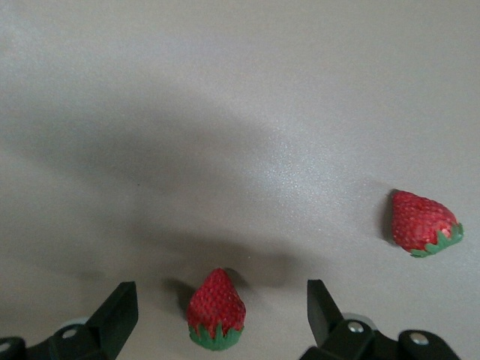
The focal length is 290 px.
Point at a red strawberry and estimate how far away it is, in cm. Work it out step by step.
Location: (425, 228)
Endpoints: (426, 256), (428, 199)
Span in pixels = sqrt((428 - 426)**2 + (256 - 199)**2) = 57 px
Actual span ~ 2.9 cm
Depth = focal length * actual span / span in pixels = 290 * 2.9 / 57 = 14.8 cm
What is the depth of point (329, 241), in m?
0.167
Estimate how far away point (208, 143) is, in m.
0.158
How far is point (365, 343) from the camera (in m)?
0.096
